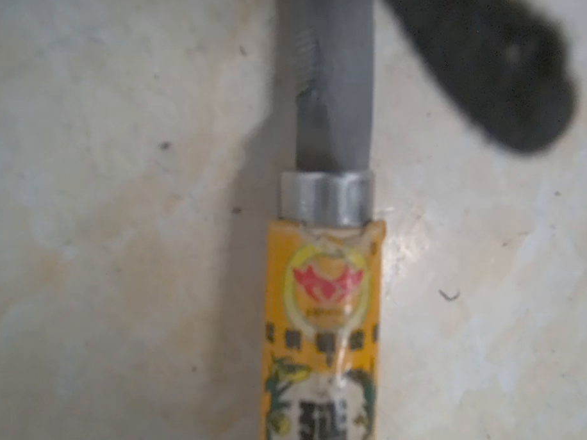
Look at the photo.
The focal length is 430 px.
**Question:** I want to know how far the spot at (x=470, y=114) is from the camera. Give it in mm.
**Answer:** approximately 91 millimeters

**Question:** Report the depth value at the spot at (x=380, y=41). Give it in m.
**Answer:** approximately 0.083 meters

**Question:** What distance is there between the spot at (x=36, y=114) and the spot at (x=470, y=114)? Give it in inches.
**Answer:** approximately 3.2 inches

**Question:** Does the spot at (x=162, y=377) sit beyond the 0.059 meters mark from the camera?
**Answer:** yes

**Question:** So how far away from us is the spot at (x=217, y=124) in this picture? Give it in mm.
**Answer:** approximately 77 millimeters

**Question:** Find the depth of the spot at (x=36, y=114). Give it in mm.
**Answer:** approximately 70 millimeters

